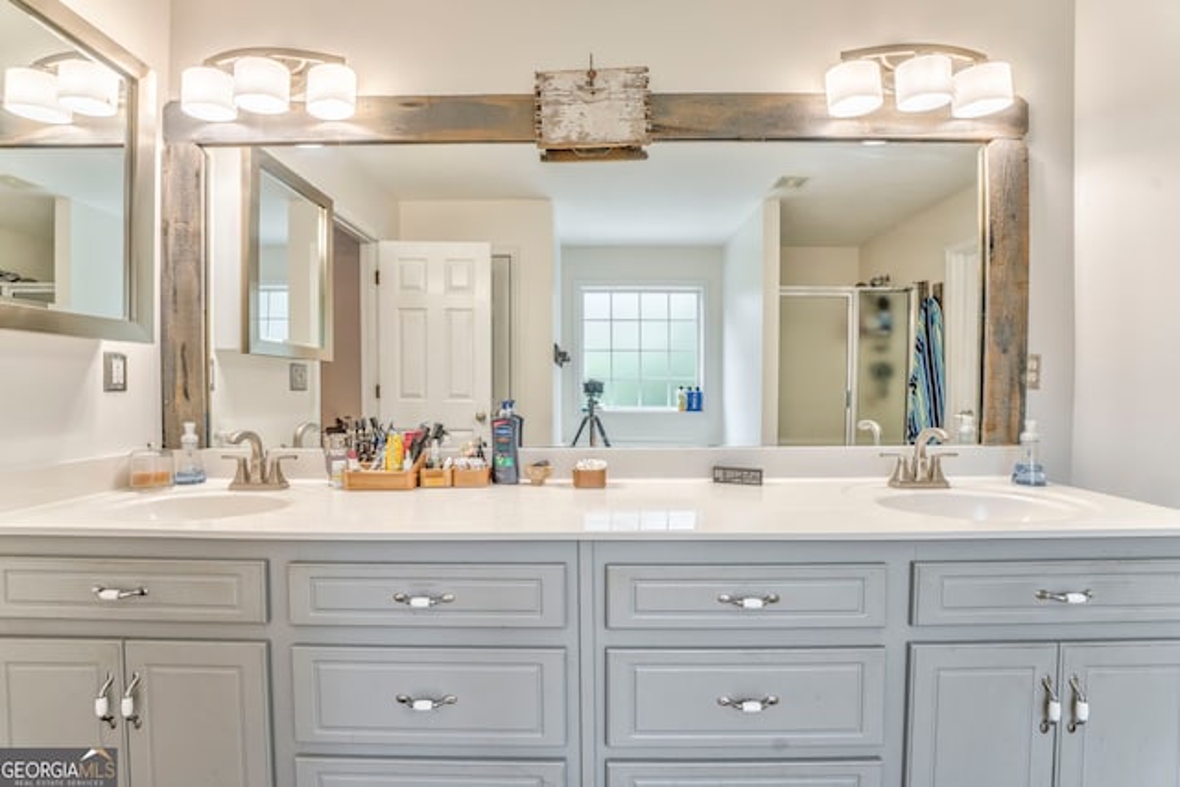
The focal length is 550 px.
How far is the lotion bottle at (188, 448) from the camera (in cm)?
161.8
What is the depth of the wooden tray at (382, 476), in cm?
156.7
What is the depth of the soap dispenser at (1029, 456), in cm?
159.2
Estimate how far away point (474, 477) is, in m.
1.604
